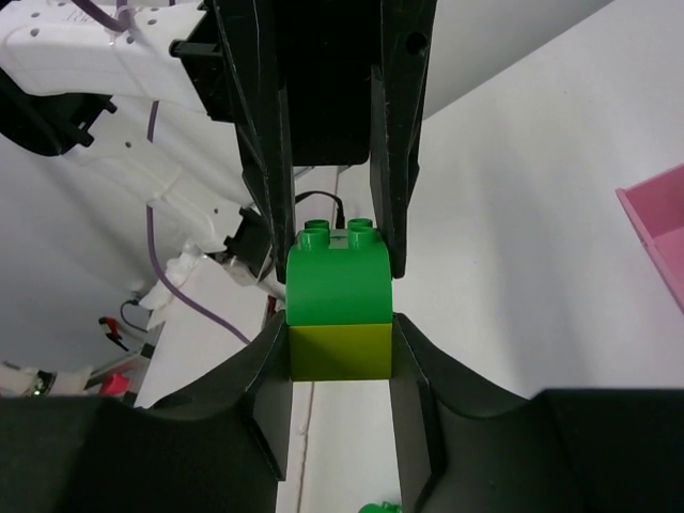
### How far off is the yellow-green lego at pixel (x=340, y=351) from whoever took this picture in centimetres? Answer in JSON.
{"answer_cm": 12.9}

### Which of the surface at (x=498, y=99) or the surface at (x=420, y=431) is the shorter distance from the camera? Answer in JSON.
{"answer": "surface at (x=420, y=431)"}

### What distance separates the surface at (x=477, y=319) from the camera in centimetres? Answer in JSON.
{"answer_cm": 42.6}

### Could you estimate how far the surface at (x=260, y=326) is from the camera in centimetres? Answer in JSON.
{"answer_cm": 68.0}

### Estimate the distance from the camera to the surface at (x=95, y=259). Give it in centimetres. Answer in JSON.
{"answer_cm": 131.4}

